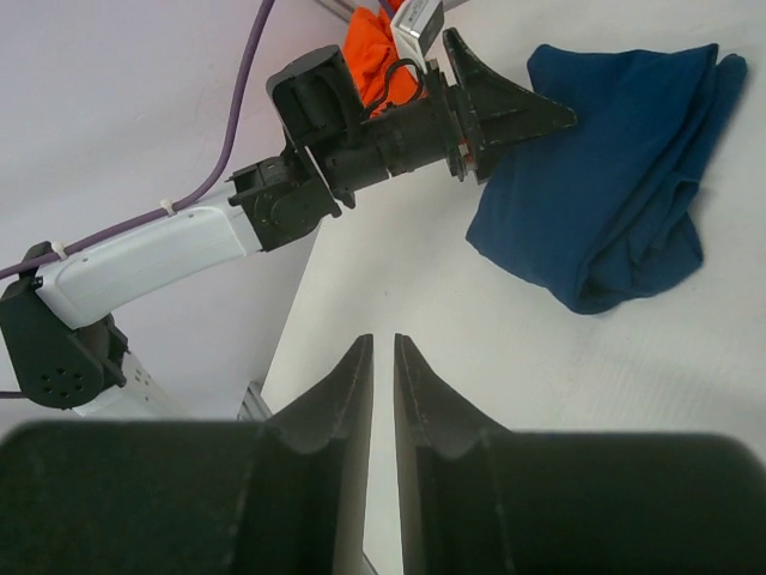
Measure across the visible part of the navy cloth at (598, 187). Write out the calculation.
Actual size ≈ 20.7 cm
Edge pixels: (570, 308), (631, 51)
Size in the image = √((631 - 570)² + (308 - 51)²) = 264 px
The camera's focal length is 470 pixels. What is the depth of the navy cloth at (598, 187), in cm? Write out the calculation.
Depth = focal length · actual size / size in the image = 470 · 20.7 / 264 = 36.9 cm
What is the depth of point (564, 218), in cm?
34.6
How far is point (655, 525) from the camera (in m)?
0.030
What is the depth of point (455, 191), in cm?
56.0
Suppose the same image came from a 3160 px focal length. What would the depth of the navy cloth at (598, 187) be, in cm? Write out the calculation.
Depth = focal length · actual size / size in the image = 3160 · 20.7 / 264 = 247.8 cm
